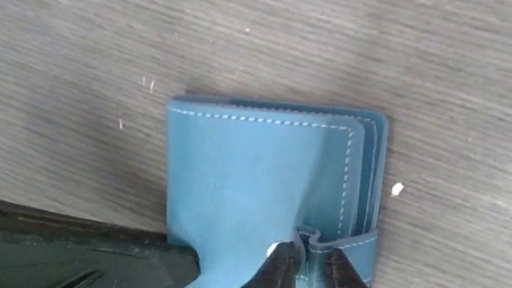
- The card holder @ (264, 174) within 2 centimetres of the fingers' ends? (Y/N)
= N
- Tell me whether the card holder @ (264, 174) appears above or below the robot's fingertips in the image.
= above
